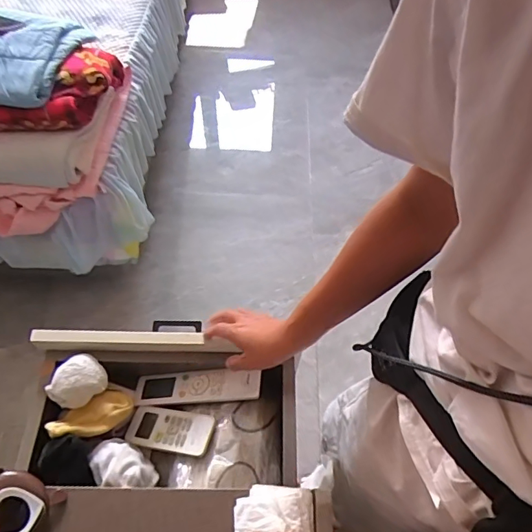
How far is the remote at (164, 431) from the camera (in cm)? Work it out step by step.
Edge pixels: (130, 423), (212, 437)
True size across the view ≈ 11.4 cm
Size in pixels = √((212 - 130)² + (437 - 423)²) = 83 px
Focal length ≈ 470 px
Distance from the camera = focal length × true size / size in pixels = 470 × 11.4 / 83 = 64.6 cm
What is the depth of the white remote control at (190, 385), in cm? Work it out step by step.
Edge pixels: (135, 391), (261, 383)
True size across the view ≈ 18.1 cm
Size in pixels = √((261 - 135)² + (391 - 383)²) = 126 px
Distance from the camera = focal length × true size / size in pixels = 470 × 18.1 / 126 = 67.5 cm
